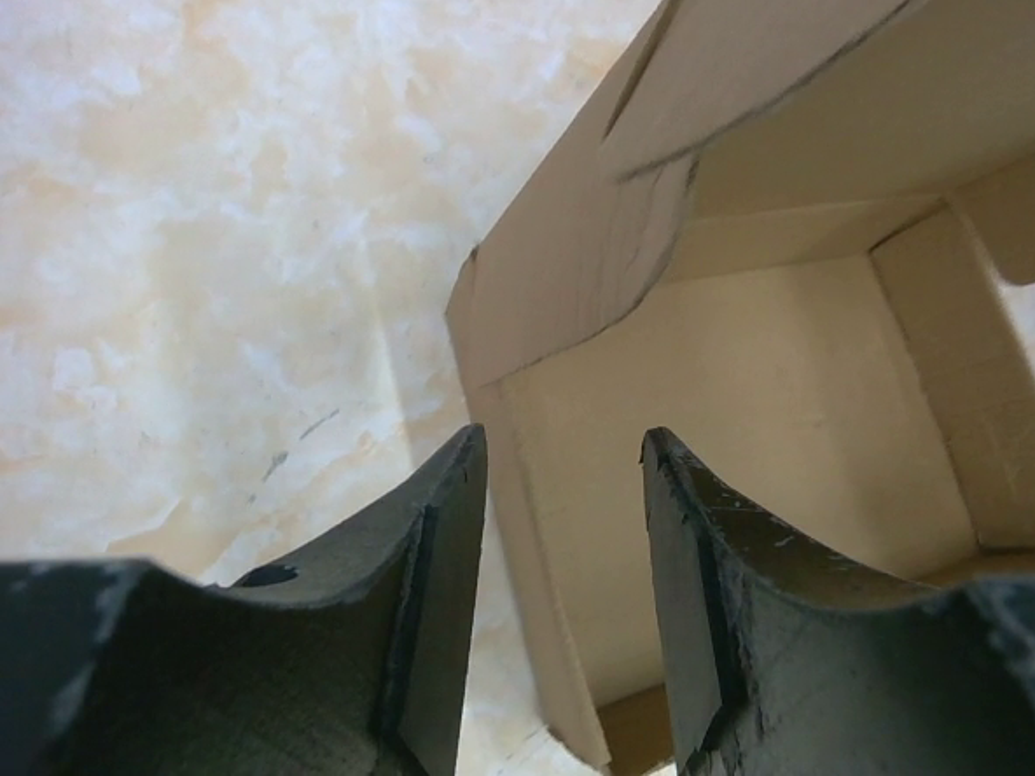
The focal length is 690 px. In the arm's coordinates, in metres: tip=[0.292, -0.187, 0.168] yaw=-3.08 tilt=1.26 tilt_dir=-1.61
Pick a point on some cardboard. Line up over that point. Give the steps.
Cardboard: pixel (813, 221)
Spot straight below the gripper: (470, 531)
Gap right in the image ≈ 0.149 m
Gap up in the image ≈ 0.146 m
Image right, in the arm's axes = (cos(yaw), sin(yaw)) = (cos(-3.08), sin(-3.08)) = (-0.998, -0.062)
Image up, in the arm's axes = (-sin(yaw), cos(yaw)) = (0.062, -0.998)
Move = gap right × image right + gap up × image up = 0.149 × (-0.998, -0.062) + 0.146 × (0.062, -0.998) = (-0.140, -0.155) m
Target = tip + move = (0.292, -0.187) + (-0.140, -0.155) = (0.152, -0.342) m
Distance to move = √((-0.140)² + (-0.155)²) = 0.209 m
Lined up before the move (within 0.02 m)? 0.209 ≥ 0.02, so no
